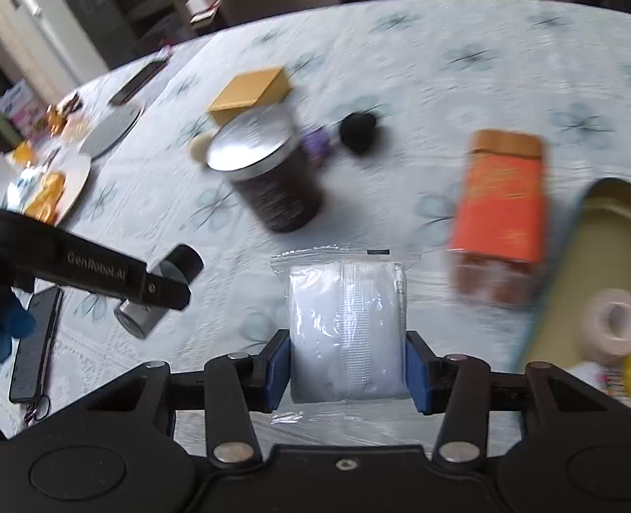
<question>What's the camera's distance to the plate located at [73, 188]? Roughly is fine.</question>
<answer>56 cm</answer>
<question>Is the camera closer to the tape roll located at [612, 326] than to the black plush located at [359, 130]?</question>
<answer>Yes</answer>
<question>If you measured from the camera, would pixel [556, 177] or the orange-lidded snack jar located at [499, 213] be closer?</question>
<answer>The orange-lidded snack jar located at [499, 213]</answer>
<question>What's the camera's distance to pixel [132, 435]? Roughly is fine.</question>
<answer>6 cm</answer>
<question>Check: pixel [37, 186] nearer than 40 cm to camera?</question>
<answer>No</answer>
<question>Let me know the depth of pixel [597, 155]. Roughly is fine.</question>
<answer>28 cm</answer>
